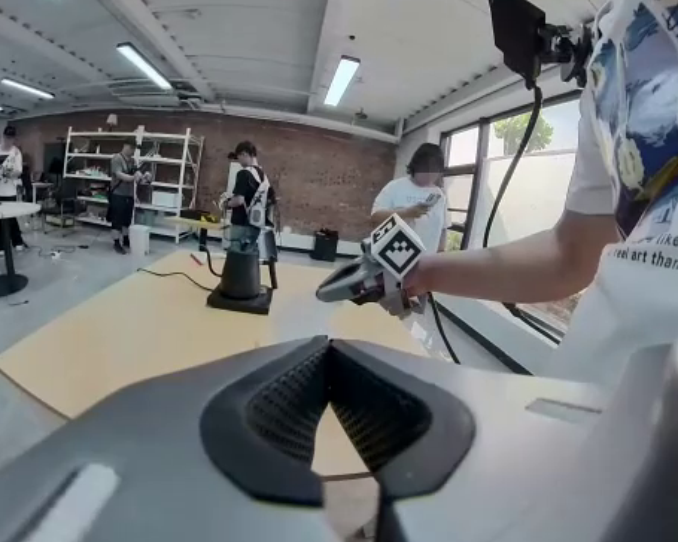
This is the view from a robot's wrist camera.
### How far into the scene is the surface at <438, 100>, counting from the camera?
101.5in

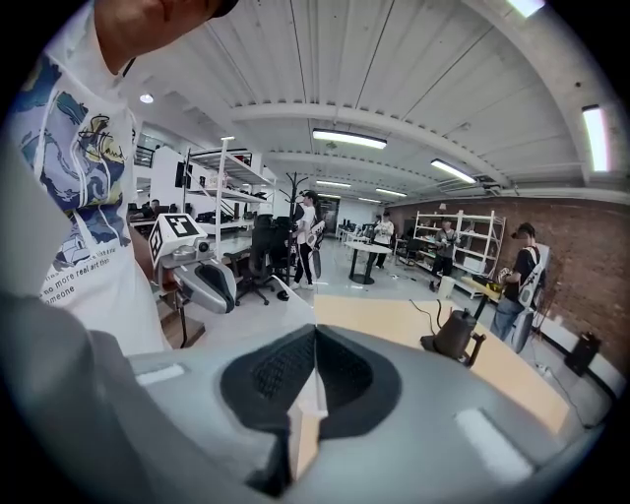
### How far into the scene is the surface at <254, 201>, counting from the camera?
104.1in

